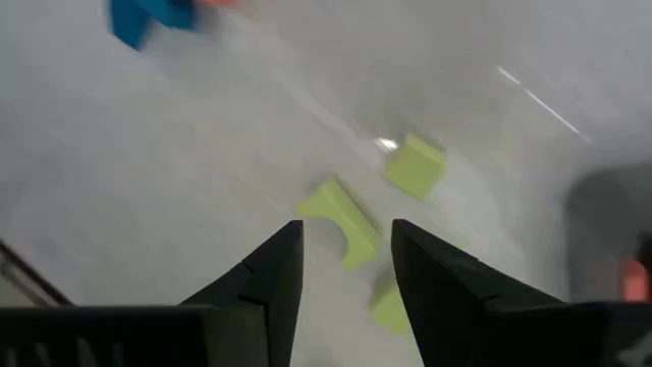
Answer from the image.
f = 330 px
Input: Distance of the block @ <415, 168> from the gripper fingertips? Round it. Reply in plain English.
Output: I estimate 11 cm.
